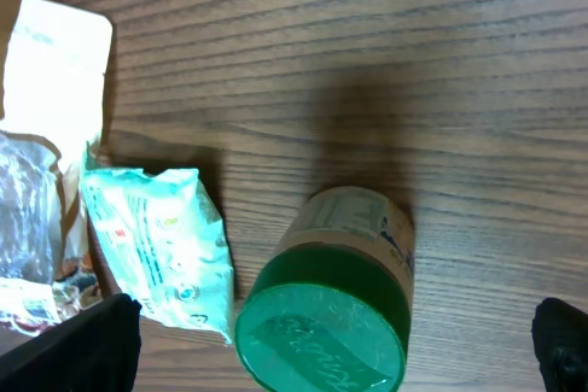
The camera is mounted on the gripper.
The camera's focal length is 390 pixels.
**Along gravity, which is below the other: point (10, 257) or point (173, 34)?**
point (173, 34)

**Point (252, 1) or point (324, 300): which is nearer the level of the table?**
point (252, 1)

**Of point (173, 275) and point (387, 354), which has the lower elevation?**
point (173, 275)

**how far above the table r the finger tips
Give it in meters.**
0.114

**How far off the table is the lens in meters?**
0.188

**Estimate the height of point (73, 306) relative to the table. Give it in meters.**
0.024

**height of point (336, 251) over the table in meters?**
0.066

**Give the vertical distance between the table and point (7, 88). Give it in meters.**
0.026

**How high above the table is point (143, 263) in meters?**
0.034

